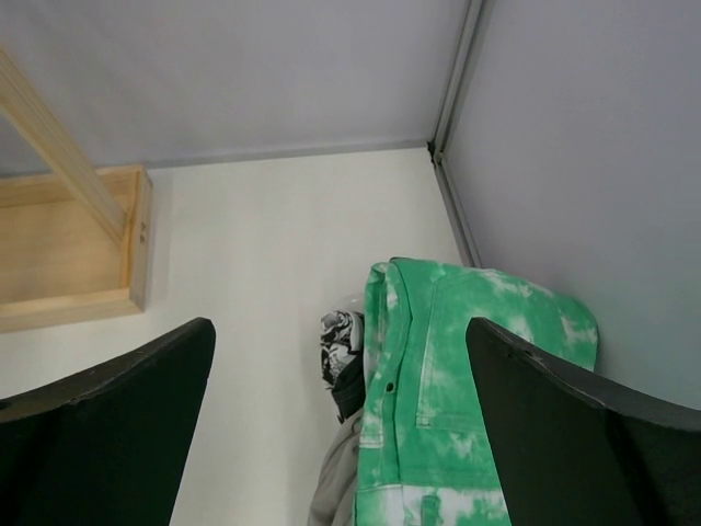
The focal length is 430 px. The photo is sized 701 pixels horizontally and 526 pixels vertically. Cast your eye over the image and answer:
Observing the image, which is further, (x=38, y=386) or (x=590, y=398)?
(x=38, y=386)

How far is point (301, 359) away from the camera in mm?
571

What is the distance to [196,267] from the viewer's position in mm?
638

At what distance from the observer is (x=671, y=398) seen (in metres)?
0.36

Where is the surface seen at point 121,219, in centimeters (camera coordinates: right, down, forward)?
(-32.6, -6.7, 60.5)

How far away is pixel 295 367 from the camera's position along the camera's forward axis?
0.56m

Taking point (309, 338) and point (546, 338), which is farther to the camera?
point (309, 338)

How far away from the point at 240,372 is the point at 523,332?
355 millimetres

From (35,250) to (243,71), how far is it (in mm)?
413

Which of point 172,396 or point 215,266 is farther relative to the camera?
point 215,266

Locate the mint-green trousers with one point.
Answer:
(466,374)

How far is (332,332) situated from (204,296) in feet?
0.90

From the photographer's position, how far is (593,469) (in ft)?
0.24

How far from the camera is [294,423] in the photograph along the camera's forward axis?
0.53 meters

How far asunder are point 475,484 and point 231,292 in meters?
0.41

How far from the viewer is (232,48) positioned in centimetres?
60.9

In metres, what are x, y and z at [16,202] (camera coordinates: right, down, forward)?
(-0.529, -0.103, 0.673)

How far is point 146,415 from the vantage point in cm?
9.9
